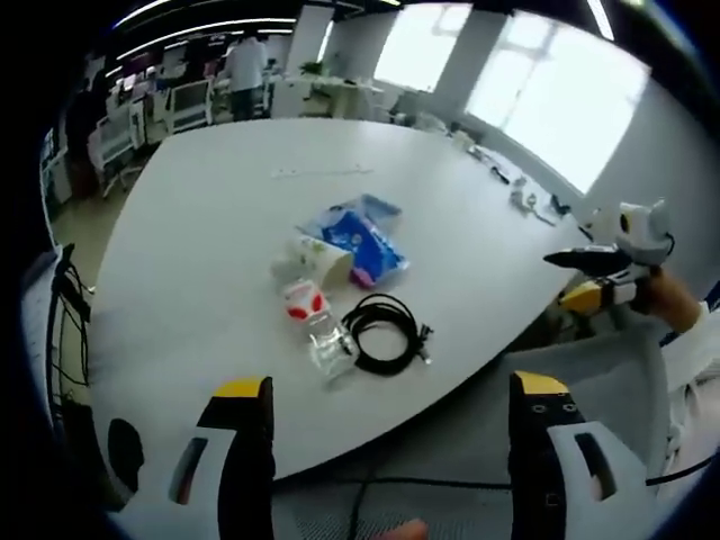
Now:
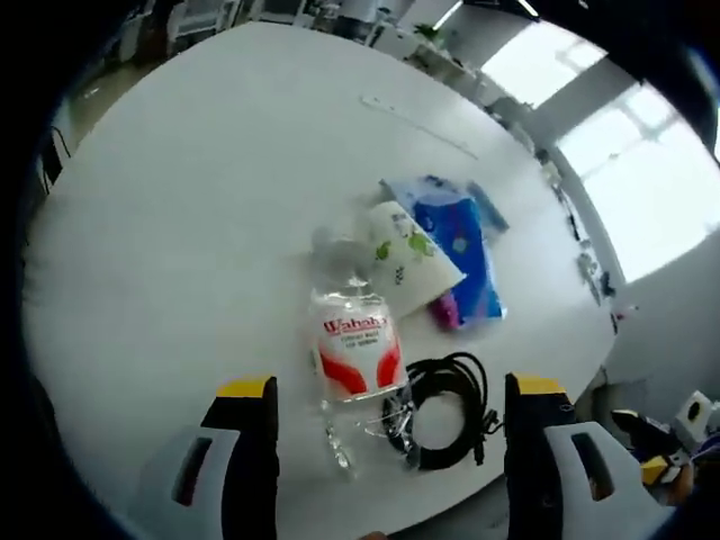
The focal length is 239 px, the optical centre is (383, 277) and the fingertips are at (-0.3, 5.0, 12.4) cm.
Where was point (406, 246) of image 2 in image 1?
[312, 252]
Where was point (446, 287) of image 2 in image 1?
[333, 262]
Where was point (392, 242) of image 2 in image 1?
[305, 254]
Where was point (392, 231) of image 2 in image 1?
[304, 249]
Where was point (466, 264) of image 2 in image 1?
[364, 248]
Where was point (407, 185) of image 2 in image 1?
[314, 220]
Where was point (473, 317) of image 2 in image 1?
[381, 275]
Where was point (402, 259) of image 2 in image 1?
[312, 259]
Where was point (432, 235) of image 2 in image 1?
[335, 241]
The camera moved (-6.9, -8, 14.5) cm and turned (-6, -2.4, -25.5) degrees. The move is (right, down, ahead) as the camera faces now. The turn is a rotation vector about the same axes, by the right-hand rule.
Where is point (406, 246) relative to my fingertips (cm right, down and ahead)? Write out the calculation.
In image 1: (312, 252)
Lens distortion: small
Without the rotation = (312, 252) rotated by (6, 2.4, 25.5) degrees = (344, 201)
Disparity in x = 344 - 406 = -62 px
Pixels from centre = 344 - 383 = -39 px
Depth = (focal length * move right - pixels from centre * move ahead) / disparity = (239 * (-6.9) - (-39) * 14.5) / (-62) = (-1649.1 - (-565.5)) / (-62) = -1083.6 / (-62) = 17.5 cm
Right of the camera = (x - centre x) * depth / focal length = (406 - 383) * 17.5 / 239 = 1.7 cm
Down from the camera = (y - centre y) * depth / focal length = (246 - 277) * 17.5 / 239 = -2.3 cm
Offset = (right, down, depth) - fingertips = (1.7, -2.3, 17.5) - (-0.3, 5.0, 12.4) = (2.0, -7.3, 5.1) cm
Between the fingers? no
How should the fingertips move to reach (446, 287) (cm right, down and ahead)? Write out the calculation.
In image 1: (333, 262)
Lens distortion: small
Without the rotation = (333, 262) rotated by (6, 2.4, 25.5) degrees = (359, 219)
Disparity in x = 359 - 446 = -87 px
Pixels from centre = 359 - 383 = -24 px
Depth = (focal length * move right - pixels from centre * move ahead) / disparity = (239 * (-6.9) - (-24) * 14.5) / (-87) = (-1649.1 - (-348)) / (-87) = -1301.1 / (-87) = 15.0 cm
Right of the camera = (x - centre x) * depth / focal length = (446 - 383) * 15.0 / 239 = 4.0 cm
Down from the camera = (y - centre y) * depth / focal length = (287 - 277) * 15.0 / 239 = 0.6 cm
Offset = (right, down, depth) - fingertips = (4.0, 0.6, 15.0) - (-0.3, 5.0, 12.4) = (4.3, -4.4, 2.6) cm
Between the fingers? no
